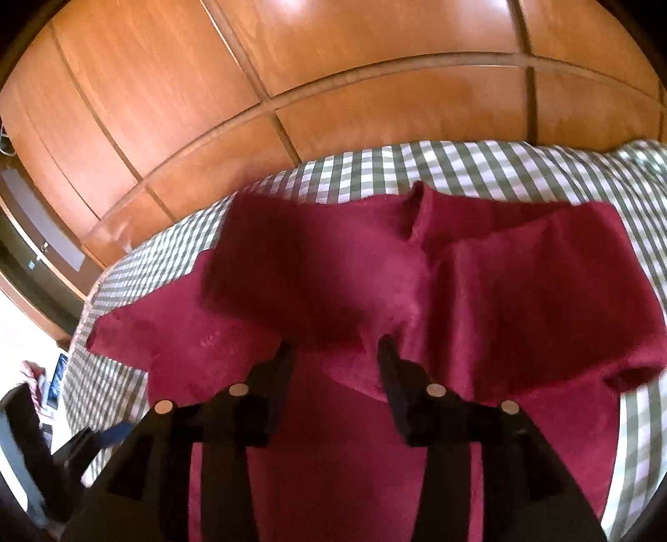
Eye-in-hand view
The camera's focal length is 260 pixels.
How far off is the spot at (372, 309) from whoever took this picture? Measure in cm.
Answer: approx. 17.4 cm
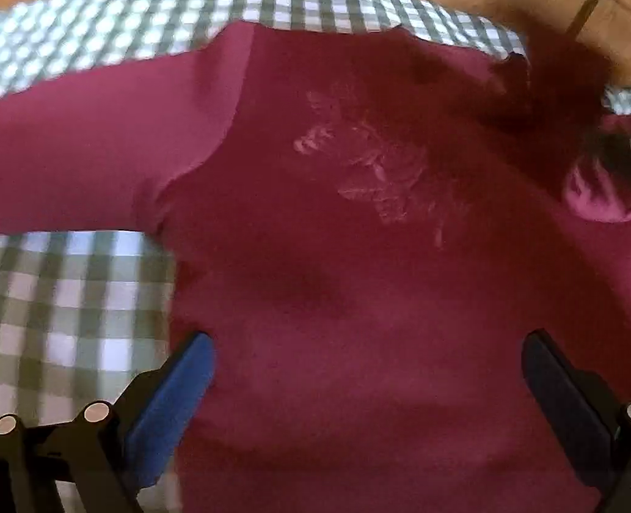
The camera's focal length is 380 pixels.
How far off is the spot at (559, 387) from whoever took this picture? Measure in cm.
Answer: approx. 7.6 cm
